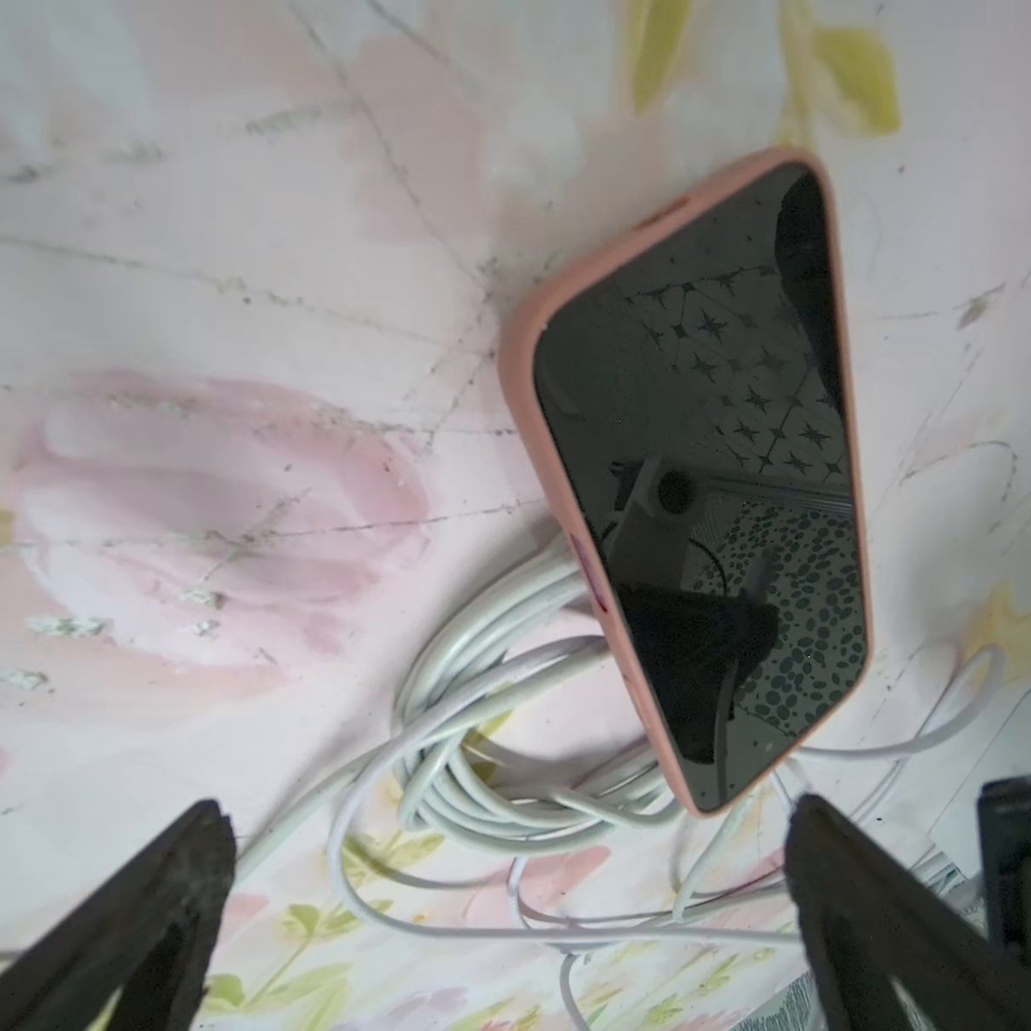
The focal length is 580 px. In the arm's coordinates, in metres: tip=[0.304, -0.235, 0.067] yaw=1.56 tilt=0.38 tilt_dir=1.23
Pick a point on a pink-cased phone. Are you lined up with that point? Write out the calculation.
Pink-cased phone: pixel (521, 334)
Going straight down, the gripper lands at: (424, 595)
Error right in the picture ≈ 0.017 m
Error up in the picture ≈ 0.063 m
Picture right, in the arm's axes = (cos(yaw), sin(yaw)) = (cos(1.56), sin(1.56)) = (0.011, 1.000)
Picture up, in the arm's axes = (-sin(yaw), cos(yaw)) = (-1.000, 0.011)
Move = error right · picture right + error up · picture up = 0.017 · (0.011, 1.000) + 0.063 · (-1.000, 0.011) = (-0.063, 0.018) m
New position = tip + move = (0.304, -0.235) + (-0.063, 0.018) = (0.241, -0.217) m
Distance to move = √((-0.063)² + 0.018²) = 0.066 m
Lined up (within 0.02 m)? 0.066 ≥ 0.02, so no
